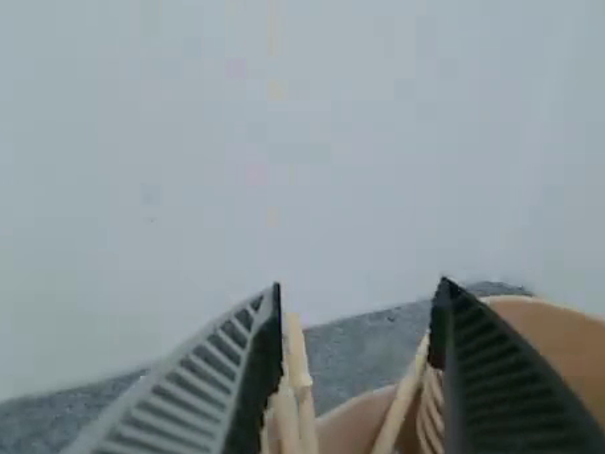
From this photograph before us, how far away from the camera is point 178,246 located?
0.40m

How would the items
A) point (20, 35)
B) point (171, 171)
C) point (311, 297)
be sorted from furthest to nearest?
1. point (311, 297)
2. point (171, 171)
3. point (20, 35)

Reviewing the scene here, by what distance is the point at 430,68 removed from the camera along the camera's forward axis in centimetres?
46.7

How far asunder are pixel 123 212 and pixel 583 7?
1.443 ft

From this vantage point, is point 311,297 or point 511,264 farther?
point 511,264

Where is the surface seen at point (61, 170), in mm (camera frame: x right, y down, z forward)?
(-133, -32, 338)

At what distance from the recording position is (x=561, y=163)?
0.56 meters

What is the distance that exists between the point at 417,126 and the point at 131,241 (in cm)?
24.5

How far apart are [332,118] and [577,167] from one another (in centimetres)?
26.6

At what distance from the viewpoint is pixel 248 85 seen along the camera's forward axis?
1.257 ft

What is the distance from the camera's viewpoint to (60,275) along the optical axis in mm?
362

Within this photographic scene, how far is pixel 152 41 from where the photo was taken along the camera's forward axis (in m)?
0.34

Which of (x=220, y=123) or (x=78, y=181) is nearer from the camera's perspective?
(x=78, y=181)

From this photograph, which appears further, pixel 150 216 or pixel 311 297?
pixel 311 297

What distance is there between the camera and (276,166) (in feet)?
1.38

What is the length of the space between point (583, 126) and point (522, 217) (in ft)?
0.36

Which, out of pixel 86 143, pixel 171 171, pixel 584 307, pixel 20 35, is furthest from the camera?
pixel 584 307

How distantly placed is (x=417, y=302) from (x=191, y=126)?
311 mm

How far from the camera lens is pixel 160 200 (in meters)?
0.38

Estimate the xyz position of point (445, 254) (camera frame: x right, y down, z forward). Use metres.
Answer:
(0.139, 0.027, 0.576)

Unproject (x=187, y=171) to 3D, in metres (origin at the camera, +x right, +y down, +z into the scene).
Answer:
(-0.073, -0.036, 0.384)

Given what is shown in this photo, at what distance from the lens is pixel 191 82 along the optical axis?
360 millimetres

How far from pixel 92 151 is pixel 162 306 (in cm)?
12.2
